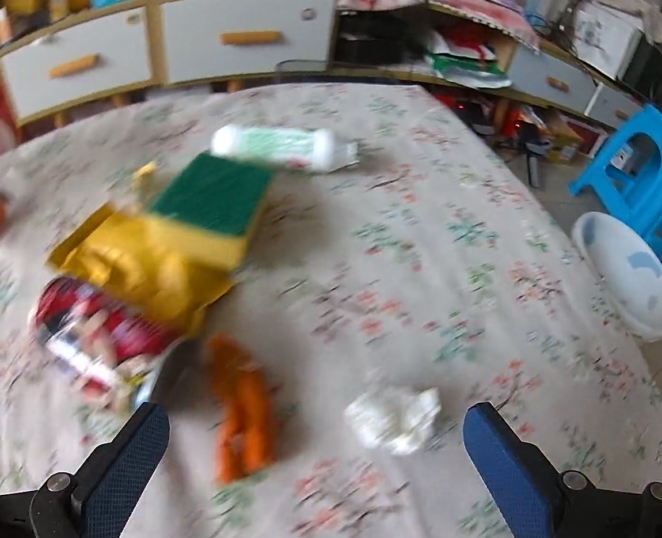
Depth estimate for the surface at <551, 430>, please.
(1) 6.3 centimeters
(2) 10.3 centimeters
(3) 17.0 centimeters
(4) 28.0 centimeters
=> (3)
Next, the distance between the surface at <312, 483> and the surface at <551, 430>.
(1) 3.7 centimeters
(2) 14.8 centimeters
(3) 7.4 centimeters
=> (2)
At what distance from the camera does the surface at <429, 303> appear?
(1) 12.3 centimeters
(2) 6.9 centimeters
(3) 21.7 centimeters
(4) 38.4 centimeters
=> (3)
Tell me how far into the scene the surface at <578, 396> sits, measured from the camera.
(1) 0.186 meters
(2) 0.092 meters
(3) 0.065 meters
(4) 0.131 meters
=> (1)
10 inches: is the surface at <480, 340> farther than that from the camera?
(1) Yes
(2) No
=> (2)
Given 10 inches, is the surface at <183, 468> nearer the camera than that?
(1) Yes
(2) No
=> (1)
